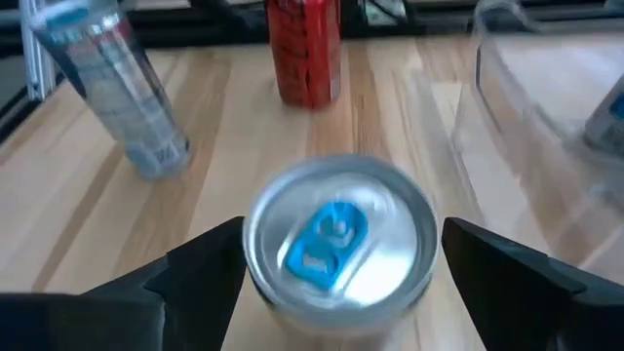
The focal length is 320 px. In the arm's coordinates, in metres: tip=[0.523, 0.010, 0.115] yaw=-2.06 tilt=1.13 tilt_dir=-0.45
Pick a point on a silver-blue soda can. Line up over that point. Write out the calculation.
Silver-blue soda can: pixel (81, 28)
Going straight down, the gripper lands at: (347, 231)
Error right in the picture ~ -0.153 m
Error up in the picture ~ 0.135 m
Picture right, in the arm's axes = (cos(yaw), sin(yaw)) = (cos(-2.06), sin(-2.06)) = (-0.470, -0.883)
Picture up, in the arm's axes = (-sin(yaw), cos(yaw)) = (0.883, -0.470)
Move = error right * picture right + error up * picture up = -0.153 * (-0.470, -0.883) + 0.135 * (0.883, -0.470) = (0.191, 0.072) m
Goal = tip + move = (0.523, 0.010) + (0.191, 0.072) = (0.714, 0.082) m
Length of the move = sqrt(0.191**2 + 0.072**2) = 0.204 m
Lined up already (within 0.02 m)? 0.204 >= 0.02, so no
